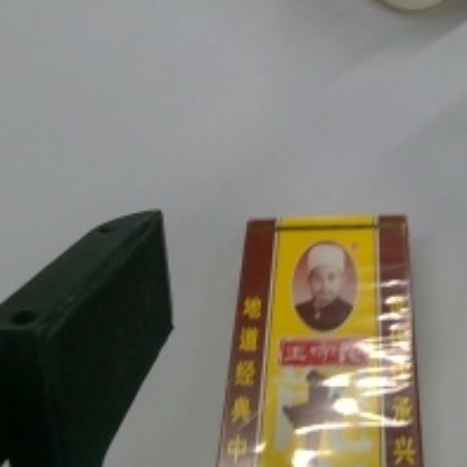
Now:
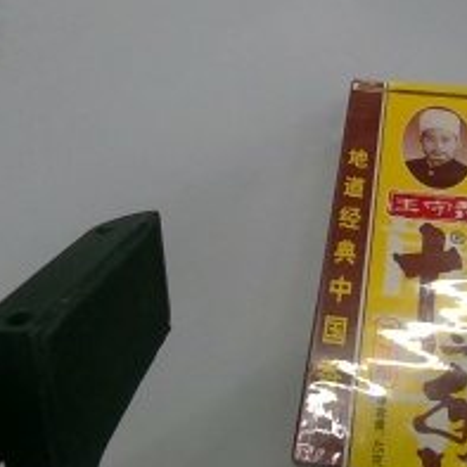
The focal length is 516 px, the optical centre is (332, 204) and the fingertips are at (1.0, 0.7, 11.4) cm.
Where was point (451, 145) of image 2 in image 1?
[336, 283]
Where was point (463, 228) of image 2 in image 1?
[345, 371]
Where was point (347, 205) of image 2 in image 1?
[242, 359]
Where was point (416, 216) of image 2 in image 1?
[303, 365]
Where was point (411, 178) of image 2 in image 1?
[299, 324]
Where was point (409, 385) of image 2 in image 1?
out of view
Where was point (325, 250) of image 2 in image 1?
[224, 410]
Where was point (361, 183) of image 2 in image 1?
[255, 334]
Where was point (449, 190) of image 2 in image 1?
[333, 332]
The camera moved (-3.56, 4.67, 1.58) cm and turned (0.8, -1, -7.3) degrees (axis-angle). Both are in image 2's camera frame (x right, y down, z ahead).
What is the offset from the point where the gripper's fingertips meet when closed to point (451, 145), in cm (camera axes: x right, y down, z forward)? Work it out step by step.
In image 1: (336, 283)
Lens distortion: small
Without the rotation = (336, 283) rotated by (-0.8, 1, 7.3) degrees = (334, 291)
Shift in y = 291 - 145 = 146 px
Pixels from centre = 291 - 204 = 87 px
Depth = (focal length * move down - pixels from centre * move ahead) / shift = (516 * 4.67 - 87 * 1.58) / 146 = (2409.72 - 137.46) / 146 = 2272.26 / 146 = 15.6 cm
Right of the camera = (x - centre x) * depth / focal length = (451 - 332) * 15.6 / 516 = 3.6 cm
Down from the camera = (y - centre y) * depth / focal length = (145 - 204) * 15.6 / 516 = -1.8 cm
From the fingertips = (right, down, depth) - fingertips = (3.6, -1.8, 15.6) - (1.0, 0.7, 11.4) = (2.6, -2.5, 4.2) cm
Is that point where the fingertips would close? no
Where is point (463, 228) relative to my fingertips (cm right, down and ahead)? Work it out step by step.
In image 1: (345, 371)
Lens distortion: small
Without the rotation = (345, 371) rotated by (-0.8, 1, 7.3) degrees = (332, 380)
Shift in y = 380 - 228 = 152 px
Pixels from centre = 380 - 204 = 176 px
Depth = (focal length * move down - pixels from centre * move ahead) / shift = (516 * 4.67 - 176 * 1.58) / 152 = (2409.72 - 278.08) / 152 = 2131.64 / 152 = 14.0 cm
Right of the camera = (x - centre x) * depth / focal length = (463 - 332) * 14.0 / 516 = 3.6 cm
Down from the camera = (y - centre y) * depth / focal length = (228 - 204) * 14.0 / 516 = 0.7 cm
From the fingertips = (right, down, depth) - fingertips = (3.6, 0.7, 14.0) - (1.0, 0.7, 11.4) = (2.6, 0.0, 2.6) cm
Is that point where the fingertips would close? no
